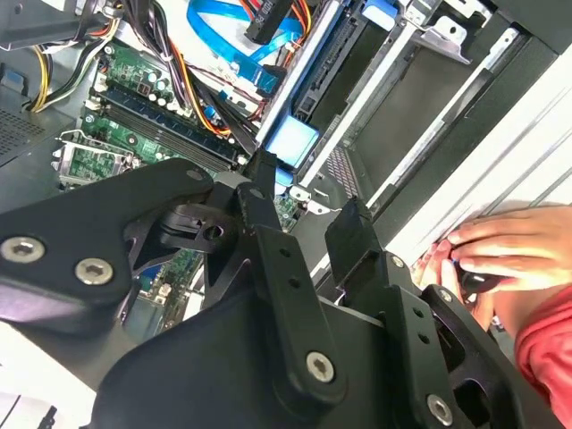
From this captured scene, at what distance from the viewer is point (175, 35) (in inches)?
12.80

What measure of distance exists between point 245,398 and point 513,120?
40.9 cm

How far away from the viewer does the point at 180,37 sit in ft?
1.071

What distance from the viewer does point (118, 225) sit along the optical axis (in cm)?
7.4

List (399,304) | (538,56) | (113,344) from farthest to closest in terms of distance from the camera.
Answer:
(538,56) > (399,304) > (113,344)

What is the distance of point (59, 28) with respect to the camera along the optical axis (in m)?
0.235

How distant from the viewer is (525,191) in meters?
0.407

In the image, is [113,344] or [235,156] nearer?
[113,344]

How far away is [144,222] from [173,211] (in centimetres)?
1.4

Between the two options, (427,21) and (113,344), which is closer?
(113,344)

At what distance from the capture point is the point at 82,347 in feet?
0.199

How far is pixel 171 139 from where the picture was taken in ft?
1.159

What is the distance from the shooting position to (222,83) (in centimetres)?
29.1

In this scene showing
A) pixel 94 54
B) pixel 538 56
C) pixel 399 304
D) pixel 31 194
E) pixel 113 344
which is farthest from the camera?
pixel 31 194

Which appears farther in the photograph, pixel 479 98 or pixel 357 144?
pixel 357 144

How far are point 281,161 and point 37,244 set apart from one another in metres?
0.168

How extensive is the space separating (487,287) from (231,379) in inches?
17.30

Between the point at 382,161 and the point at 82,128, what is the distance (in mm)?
294

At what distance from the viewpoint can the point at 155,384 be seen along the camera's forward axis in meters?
0.054

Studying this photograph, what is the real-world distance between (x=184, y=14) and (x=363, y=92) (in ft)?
0.689

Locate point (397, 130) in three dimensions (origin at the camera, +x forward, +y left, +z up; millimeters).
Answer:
(282, -90, 66)

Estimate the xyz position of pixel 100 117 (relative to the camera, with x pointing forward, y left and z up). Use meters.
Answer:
(0.338, 0.176, 0.092)

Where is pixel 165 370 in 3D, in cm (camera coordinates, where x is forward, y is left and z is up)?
(5.7, 1.9, -2.5)
